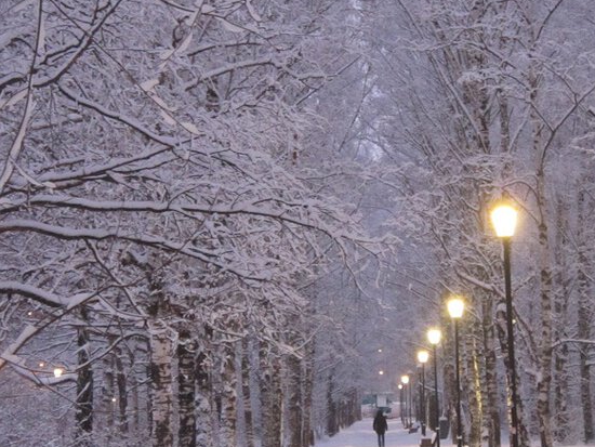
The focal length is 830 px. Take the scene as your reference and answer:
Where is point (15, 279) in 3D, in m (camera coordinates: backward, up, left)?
(-10.91, -0.72, 3.55)

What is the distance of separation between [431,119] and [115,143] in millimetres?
12622

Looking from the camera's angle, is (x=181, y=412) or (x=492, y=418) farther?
(x=492, y=418)

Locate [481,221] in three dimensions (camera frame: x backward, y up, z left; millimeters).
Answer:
(-20053, 53, -4495)

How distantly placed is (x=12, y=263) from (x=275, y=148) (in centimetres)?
522

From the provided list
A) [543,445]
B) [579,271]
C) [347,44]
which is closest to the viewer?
[543,445]

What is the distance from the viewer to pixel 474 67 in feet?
58.1

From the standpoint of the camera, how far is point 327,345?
46.9 m

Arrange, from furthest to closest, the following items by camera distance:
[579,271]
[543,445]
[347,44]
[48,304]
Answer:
1. [579,271]
2. [347,44]
3. [543,445]
4. [48,304]

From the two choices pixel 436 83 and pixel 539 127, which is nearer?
pixel 539 127

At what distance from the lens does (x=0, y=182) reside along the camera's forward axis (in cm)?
575

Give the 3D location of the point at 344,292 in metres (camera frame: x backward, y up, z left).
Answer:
(-45.75, -3.81, -2.60)

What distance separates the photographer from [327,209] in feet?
33.7

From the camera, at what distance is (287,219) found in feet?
31.2

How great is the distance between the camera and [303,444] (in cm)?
4224

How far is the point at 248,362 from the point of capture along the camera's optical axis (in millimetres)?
34583

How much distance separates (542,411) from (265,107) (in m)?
8.57

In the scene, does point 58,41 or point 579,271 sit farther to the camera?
point 579,271

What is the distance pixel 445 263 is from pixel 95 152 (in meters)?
15.5

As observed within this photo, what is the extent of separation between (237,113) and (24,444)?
924 cm

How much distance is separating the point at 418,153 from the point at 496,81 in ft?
27.8

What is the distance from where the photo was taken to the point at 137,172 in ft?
28.7

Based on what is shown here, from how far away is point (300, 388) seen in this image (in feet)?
121
